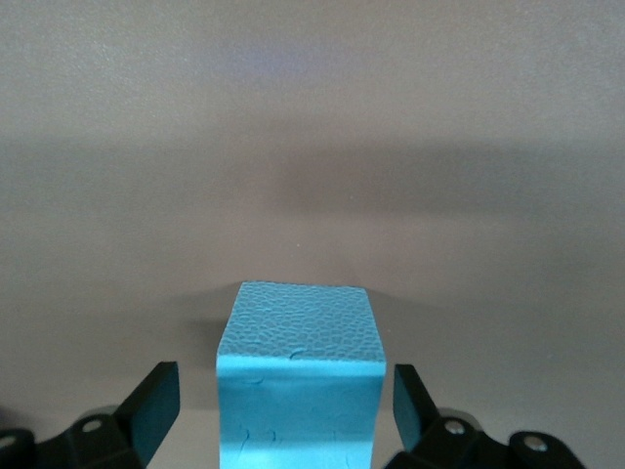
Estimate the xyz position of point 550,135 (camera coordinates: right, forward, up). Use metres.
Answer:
(0.101, 0.161, 0.043)

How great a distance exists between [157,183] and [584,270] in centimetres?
20.4

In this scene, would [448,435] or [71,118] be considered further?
[71,118]

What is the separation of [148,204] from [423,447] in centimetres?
14.1

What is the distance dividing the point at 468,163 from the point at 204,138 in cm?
11.4

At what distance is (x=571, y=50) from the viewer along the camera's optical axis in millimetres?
151

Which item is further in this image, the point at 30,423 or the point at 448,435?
the point at 30,423

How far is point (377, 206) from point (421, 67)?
5.9cm

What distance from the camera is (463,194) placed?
0.168 m

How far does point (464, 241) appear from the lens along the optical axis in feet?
0.576

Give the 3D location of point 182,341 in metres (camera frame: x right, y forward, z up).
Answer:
(-0.067, 0.189, -0.053)

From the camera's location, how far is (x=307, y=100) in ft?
0.507

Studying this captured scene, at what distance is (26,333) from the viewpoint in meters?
0.186

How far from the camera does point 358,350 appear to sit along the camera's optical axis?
135 millimetres

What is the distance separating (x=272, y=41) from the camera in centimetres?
14.8

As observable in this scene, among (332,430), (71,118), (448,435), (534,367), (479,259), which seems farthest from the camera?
(534,367)

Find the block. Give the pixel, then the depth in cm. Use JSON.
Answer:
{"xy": [298, 382], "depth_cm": 12.9}

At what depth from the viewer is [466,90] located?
0.507ft
